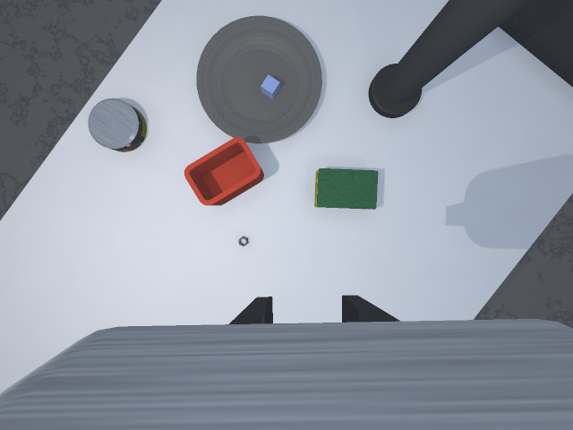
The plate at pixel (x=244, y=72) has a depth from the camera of 45.4 centimeters.
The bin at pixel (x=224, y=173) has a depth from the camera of 46.1 centimeters.
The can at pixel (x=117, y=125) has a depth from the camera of 42.4 centimeters.
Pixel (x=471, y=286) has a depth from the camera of 47.8 centimeters.
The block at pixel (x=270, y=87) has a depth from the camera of 43.3 centimeters.
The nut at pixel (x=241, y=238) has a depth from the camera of 46.0 centimeters.
